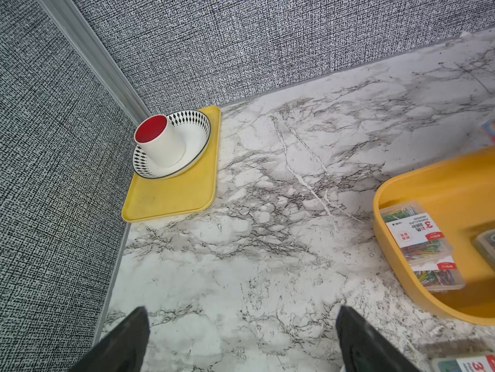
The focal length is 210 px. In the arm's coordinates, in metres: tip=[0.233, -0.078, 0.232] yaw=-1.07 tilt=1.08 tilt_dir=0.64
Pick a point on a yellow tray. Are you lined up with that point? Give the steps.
Yellow tray: pixel (477, 192)
Going straight down, the gripper lands at: (283, 337)
Error right in the picture ≈ 0.285 m
Error up in the picture ≈ 0.156 m
Picture right, in the arm's axes = (cos(yaw), sin(yaw)) = (cos(-1.07), sin(-1.07)) = (0.480, -0.877)
Picture up, in the arm's axes = (-sin(yaw), cos(yaw)) = (0.877, 0.480)
Move = error right × picture right + error up × picture up = 0.285 × (0.480, -0.877) + 0.156 × (0.877, 0.480) = (0.274, -0.175) m
Target = tip + move = (0.233, -0.078) + (0.274, -0.175) = (0.507, -0.253) m
Distance to move = √(0.274² + (-0.175)²) = 0.325 m
Lined up (within 0.02 m)? 0.325 ≥ 0.02, so no
